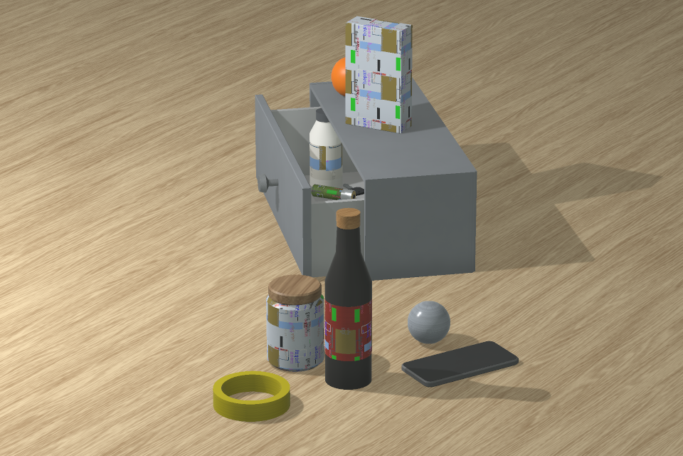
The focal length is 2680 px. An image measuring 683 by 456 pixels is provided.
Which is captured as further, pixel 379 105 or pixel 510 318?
pixel 379 105

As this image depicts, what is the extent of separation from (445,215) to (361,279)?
387 mm

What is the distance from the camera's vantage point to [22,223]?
12.913 ft

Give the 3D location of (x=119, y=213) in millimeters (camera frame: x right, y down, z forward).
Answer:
(-329, -22, 3972)

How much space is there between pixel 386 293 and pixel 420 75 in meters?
0.935

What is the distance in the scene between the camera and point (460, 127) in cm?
431.3

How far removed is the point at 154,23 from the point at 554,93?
0.792 meters

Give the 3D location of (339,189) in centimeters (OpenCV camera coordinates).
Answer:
(-0.4, -5.8, 398.5)

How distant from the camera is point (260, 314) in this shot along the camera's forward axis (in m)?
3.629

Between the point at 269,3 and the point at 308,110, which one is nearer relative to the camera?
the point at 308,110

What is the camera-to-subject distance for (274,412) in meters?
3.332

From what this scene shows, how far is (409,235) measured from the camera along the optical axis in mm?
3721

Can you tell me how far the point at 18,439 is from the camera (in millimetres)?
3281

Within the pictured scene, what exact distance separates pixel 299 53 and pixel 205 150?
506 millimetres

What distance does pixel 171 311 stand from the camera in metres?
3.638

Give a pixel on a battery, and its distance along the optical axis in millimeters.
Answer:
[332, 192], 3985 millimeters

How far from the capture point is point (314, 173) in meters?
4.032

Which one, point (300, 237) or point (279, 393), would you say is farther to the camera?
point (300, 237)
